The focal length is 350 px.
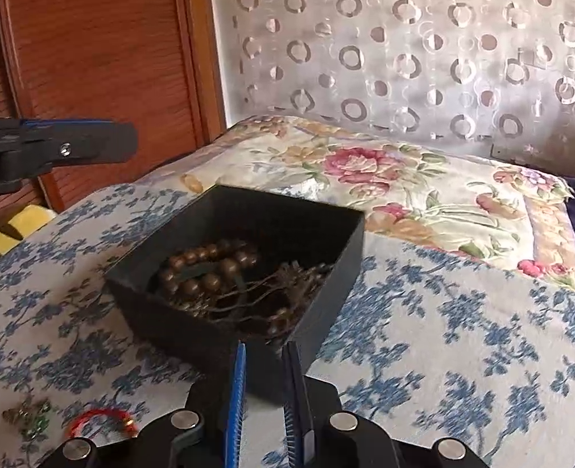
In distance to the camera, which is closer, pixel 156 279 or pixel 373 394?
pixel 373 394

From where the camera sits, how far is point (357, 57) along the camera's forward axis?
5.992 feet

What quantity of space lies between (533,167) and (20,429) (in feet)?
7.36

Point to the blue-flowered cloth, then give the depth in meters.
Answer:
(492, 337), 0.206 meters

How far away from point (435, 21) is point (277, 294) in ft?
6.40

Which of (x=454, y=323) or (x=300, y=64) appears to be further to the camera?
(x=300, y=64)

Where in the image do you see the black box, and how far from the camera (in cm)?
(174,320), 17.8 cm

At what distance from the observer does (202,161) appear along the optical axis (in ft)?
3.58

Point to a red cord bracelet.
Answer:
(100,421)

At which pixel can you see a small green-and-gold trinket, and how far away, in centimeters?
(29, 418), 16.3 centimeters

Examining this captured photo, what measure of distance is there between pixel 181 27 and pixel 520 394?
1.41 meters

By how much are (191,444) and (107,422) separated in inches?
5.82

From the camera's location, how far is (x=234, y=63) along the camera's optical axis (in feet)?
7.04

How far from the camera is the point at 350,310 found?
0.783ft

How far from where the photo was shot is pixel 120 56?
0.94 meters

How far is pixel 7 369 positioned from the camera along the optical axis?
0.19 metres

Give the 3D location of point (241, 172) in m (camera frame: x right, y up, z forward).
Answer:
(-0.142, 0.192, 1.080)

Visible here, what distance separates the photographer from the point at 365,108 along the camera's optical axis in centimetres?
198.1

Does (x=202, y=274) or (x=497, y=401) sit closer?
(x=497, y=401)

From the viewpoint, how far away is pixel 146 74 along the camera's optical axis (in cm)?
105.9

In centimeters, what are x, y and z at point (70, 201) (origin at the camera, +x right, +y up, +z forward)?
(-63.4, 11.0, 88.7)
